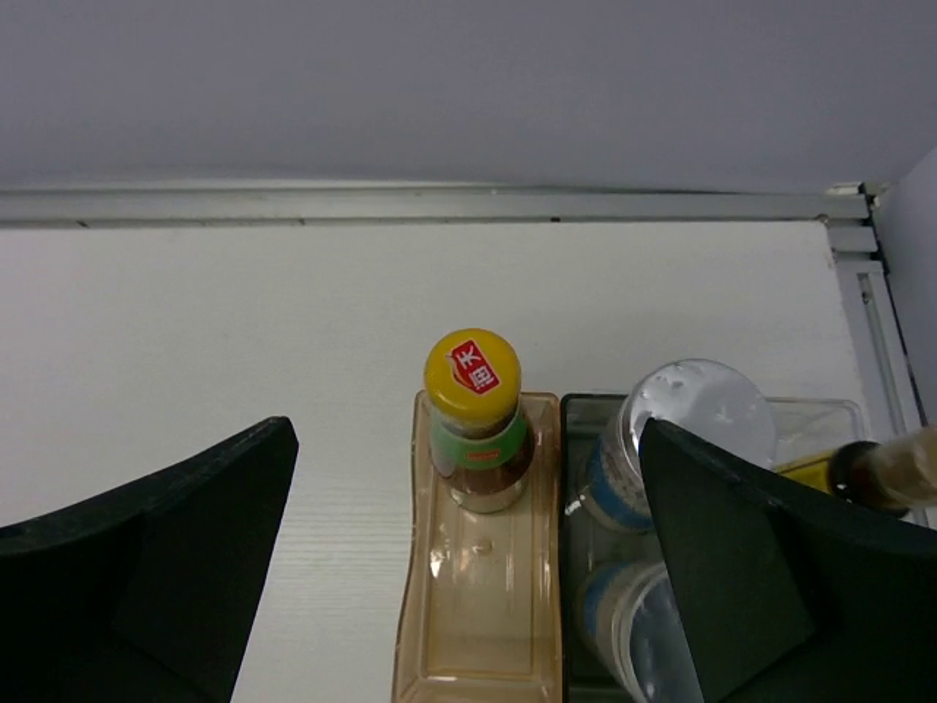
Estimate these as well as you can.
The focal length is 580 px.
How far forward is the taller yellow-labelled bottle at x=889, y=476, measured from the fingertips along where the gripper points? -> 0.028 m.
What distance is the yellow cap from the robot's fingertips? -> 0.044 m.
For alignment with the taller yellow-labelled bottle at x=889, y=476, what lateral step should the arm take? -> Right: 0.167 m.
